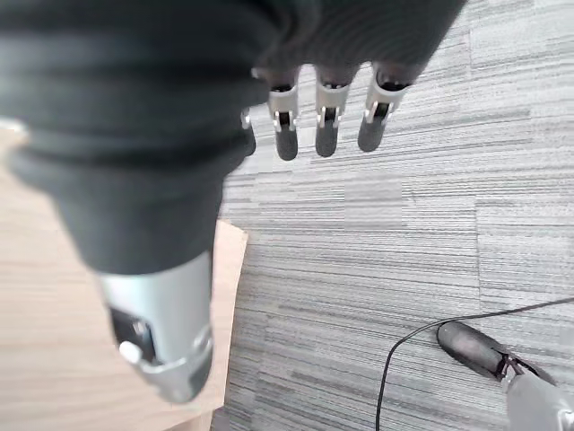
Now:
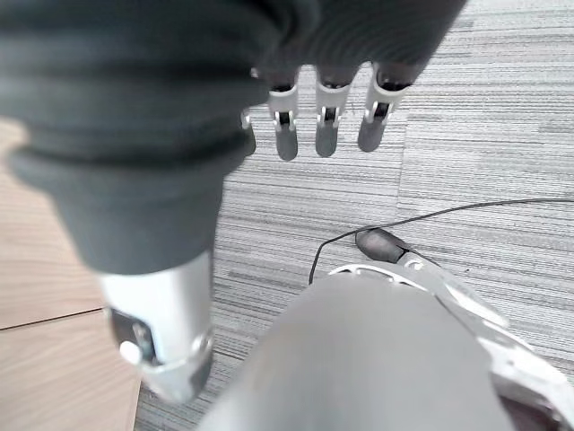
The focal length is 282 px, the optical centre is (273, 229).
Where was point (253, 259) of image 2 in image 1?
[318, 358]
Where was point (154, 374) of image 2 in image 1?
on the gripper
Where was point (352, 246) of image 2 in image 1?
[434, 346]
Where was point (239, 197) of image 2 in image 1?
[301, 287]
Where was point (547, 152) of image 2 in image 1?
out of view
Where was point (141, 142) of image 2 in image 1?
on the gripper
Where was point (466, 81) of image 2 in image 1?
[534, 165]
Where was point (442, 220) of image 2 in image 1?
[539, 316]
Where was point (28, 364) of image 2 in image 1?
out of view
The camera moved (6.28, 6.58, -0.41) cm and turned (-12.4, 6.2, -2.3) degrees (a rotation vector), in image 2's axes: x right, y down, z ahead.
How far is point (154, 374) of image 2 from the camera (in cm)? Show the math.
Match in image 1: it moves with the camera, so can't triangulate
Depth by eye ≈ 8.0 cm
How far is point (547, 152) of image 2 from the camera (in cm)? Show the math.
Match in image 1: out of view, so can't triangulate
Depth by eye ≈ 48.1 cm
